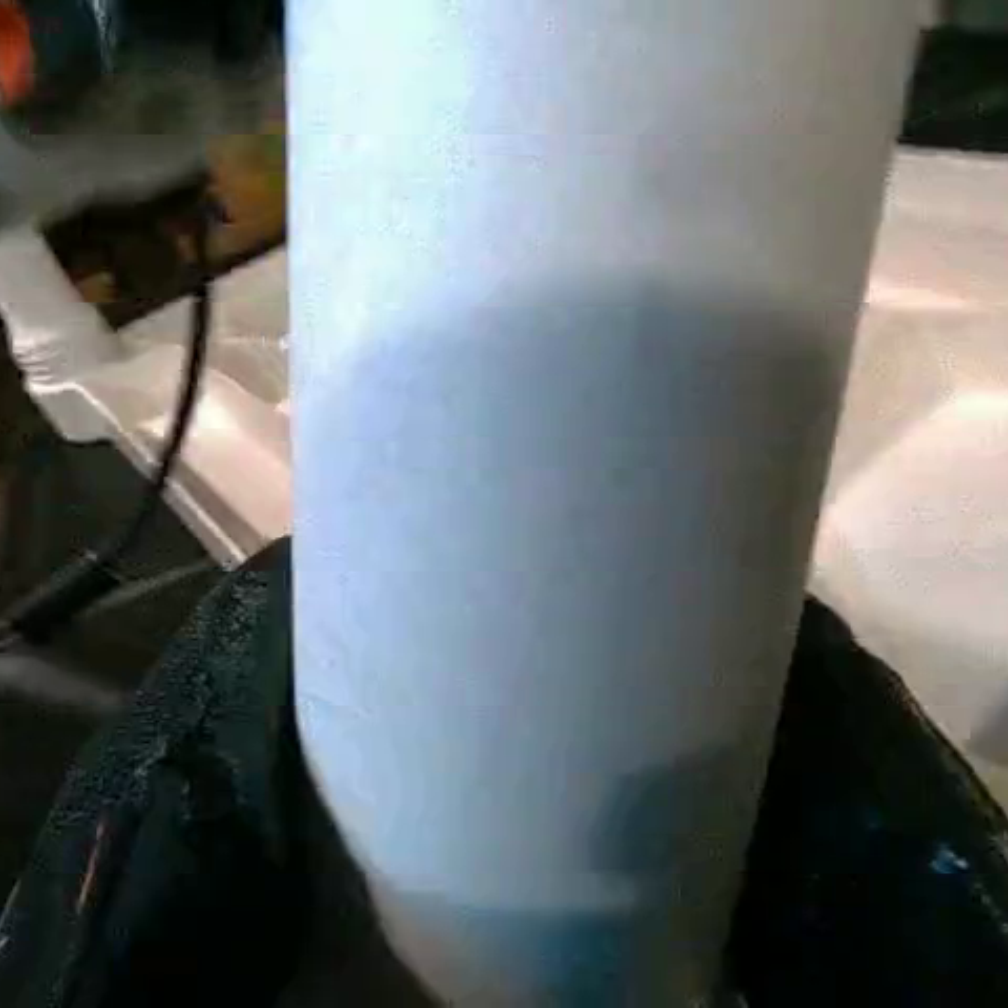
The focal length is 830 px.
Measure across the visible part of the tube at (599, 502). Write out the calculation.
Physical size: about 4.1 cm
Edge pixels: (295, 502), (817, 502)
Size in pixels = 817 - 295 = 522 px
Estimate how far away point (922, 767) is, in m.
0.07
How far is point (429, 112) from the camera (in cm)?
5.2
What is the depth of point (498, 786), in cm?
6.4
